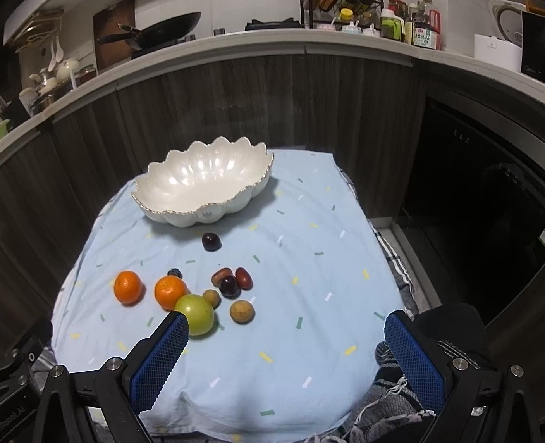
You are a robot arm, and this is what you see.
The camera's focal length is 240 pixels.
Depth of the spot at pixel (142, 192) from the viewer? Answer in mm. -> 423
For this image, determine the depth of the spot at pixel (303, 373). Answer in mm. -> 207
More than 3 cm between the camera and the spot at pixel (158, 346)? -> yes
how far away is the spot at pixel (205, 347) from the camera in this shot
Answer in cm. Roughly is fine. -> 24
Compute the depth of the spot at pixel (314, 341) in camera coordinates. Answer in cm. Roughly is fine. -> 23
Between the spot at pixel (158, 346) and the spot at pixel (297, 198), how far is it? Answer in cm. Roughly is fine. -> 39
